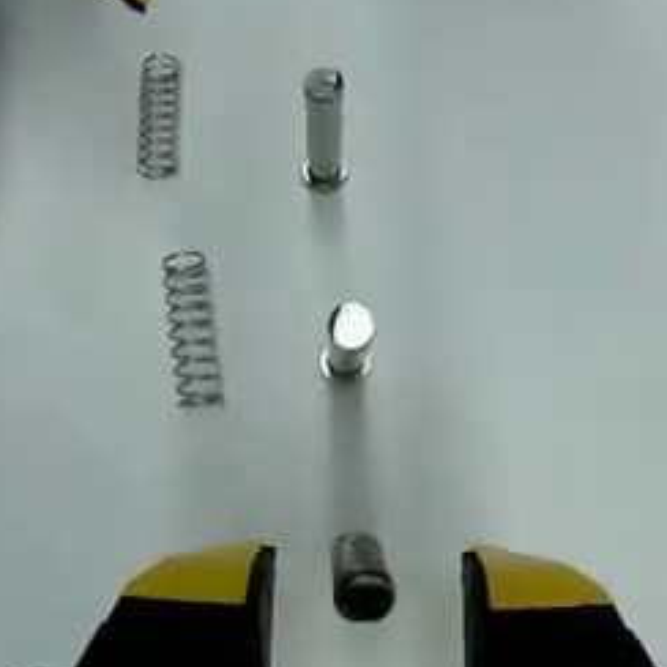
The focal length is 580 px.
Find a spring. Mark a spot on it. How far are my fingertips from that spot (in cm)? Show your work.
Where the fingertips would meet: at (372, 565), depth ≈ 12.5 cm
Spring: at (184, 269), depth ≈ 20.2 cm
Ahead = object depth − fingertip depth = 20.2 − 12.5 = 7.7 cm
Right of the fingertips ≈ -6.5 cm
Down from the fingertips ≈ -7.3 cm
Total distance = √(ahead² + right² + down²) = √(7.7² + (-6.5)² + (-7.3)²) = 12.4 cm
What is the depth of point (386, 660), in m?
0.169
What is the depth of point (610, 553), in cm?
18.1
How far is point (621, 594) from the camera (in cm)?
17.7
